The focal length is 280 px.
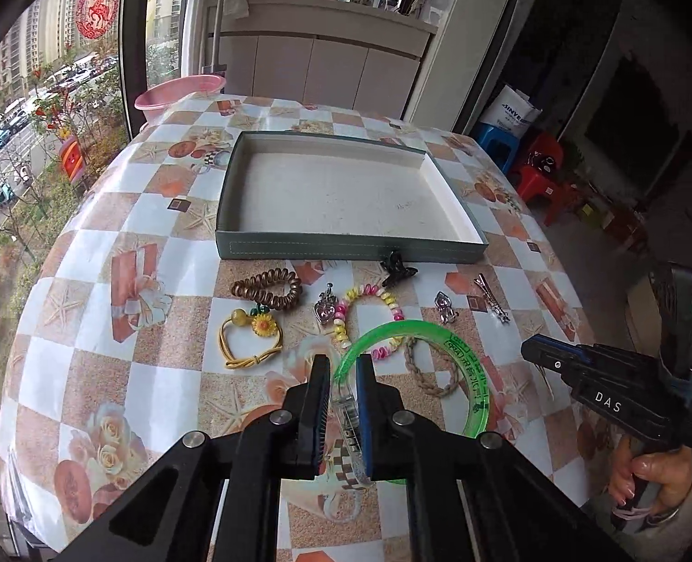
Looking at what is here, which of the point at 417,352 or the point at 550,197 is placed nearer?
the point at 417,352

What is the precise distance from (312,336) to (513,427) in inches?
8.27

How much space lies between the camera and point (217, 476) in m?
0.058

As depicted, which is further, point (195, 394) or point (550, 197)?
point (550, 197)

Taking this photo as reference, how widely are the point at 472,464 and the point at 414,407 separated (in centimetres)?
15.7

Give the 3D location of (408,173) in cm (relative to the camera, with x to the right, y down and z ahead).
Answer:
(9.9, -16.9, 41.8)

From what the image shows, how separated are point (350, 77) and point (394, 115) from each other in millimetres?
359

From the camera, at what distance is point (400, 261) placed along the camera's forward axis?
0.275 meters

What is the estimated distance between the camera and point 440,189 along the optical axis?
1.270ft

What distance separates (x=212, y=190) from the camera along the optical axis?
0.304 m

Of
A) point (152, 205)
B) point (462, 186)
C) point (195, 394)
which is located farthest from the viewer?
point (462, 186)

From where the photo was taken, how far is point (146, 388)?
0.163 metres

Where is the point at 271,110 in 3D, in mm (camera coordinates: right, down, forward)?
(-146, -339, 477)

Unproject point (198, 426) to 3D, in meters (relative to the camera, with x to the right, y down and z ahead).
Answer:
(-0.104, 0.102, 0.162)

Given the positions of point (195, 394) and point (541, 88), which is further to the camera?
point (541, 88)

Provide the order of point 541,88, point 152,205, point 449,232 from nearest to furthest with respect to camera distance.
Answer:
point 152,205 < point 449,232 < point 541,88

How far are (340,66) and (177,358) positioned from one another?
1572mm

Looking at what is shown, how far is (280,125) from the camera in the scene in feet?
1.445

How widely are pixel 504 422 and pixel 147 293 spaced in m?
0.347

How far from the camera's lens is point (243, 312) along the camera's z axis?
0.215 m

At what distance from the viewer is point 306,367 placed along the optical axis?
20.9cm

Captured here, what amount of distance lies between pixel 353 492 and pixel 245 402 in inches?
3.98

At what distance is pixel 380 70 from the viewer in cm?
121.6
